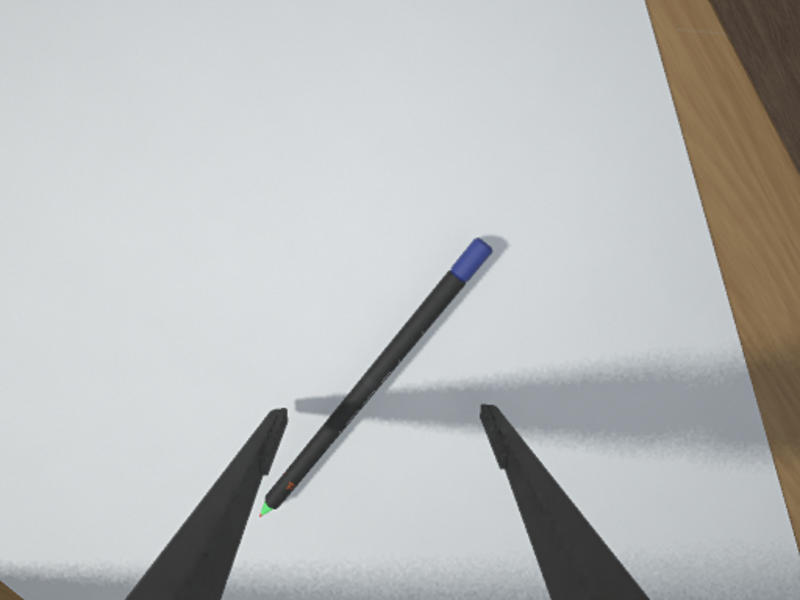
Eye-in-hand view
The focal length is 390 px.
| alignment offset from the gripper axis to the pen | 0.1 centimetres left and 1.9 centimetres up |
| pixel (114, 403) distance from fingertips | 10.3 centimetres |
| sensor-to-pen distance | 13.5 centimetres |
| gap fingertips pixel (235, 103) | 11.3 centimetres |
| pixel (75, 88) ahead of fingertips along the tool axis | 0.7 centimetres |
| gripper lateral delta to pixel (75, 88) | 8.8 centimetres left |
